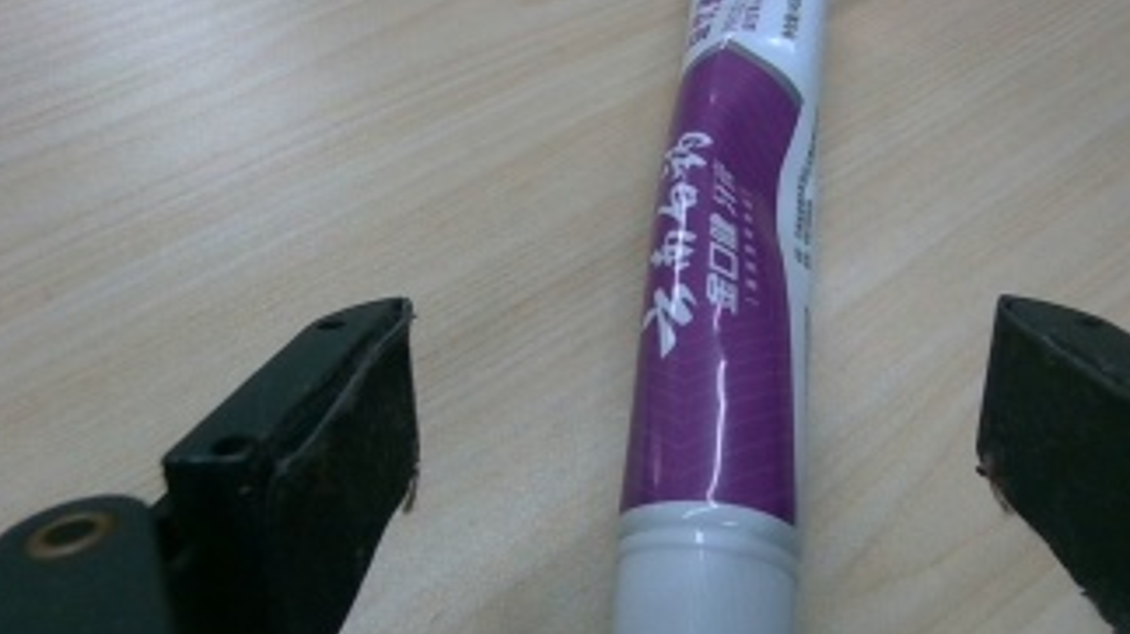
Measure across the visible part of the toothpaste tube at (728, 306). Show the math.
Actual span ~ 3.2 cm
Opposite edges: (644, 303), (805, 310)
Apparent span = sqrt((805 - 644)**2 + (310 - 303)**2) = 161 px
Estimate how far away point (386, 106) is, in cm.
19.7
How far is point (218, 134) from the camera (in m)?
0.19
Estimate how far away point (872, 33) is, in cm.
22.2
